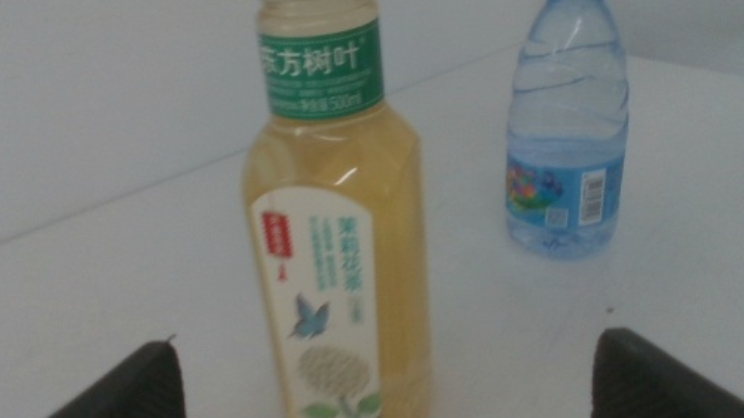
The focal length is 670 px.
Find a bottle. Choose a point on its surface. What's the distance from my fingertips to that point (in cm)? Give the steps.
Where the fingertips would meet: at (384, 389), depth ≈ 11.9 cm
Bottle: at (568, 119), depth ≈ 33.0 cm
Ahead = object depth - fingertip depth = 33.0 - 11.9 = 21.1 cm
Right of the fingertips ≈ 9.7 cm
Down from the fingertips ≈ -7.7 cm
Straight-line distance = √(ahead² + right² + down²) = √(21.1² + 9.7² + (-7.7)²) = 24.5 cm
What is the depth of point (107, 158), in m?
0.509
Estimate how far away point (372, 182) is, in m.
0.199
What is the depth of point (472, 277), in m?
0.376
